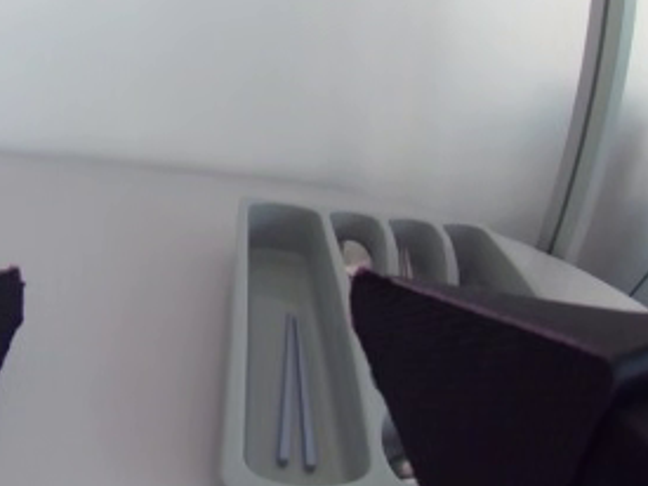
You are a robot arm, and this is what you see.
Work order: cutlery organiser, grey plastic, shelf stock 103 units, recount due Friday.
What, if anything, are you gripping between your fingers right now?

Nothing that I can see.

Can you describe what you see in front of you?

A grey tray with several compartments sits on a pale surface in front of a light wall or panel. Two thin bluish sticks lie in its long left compartment, and shiny utensils are partly visible in other sections. Dark gripper fingers show at the left and right edges, with the right one covering part of the tray.

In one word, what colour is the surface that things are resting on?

White

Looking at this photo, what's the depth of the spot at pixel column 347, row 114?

821 millimetres

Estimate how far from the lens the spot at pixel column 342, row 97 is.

807 millimetres

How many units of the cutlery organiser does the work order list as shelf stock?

The work order lists 103 units.

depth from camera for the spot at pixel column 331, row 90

798 millimetres

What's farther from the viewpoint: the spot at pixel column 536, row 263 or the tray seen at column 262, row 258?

The spot at pixel column 536, row 263

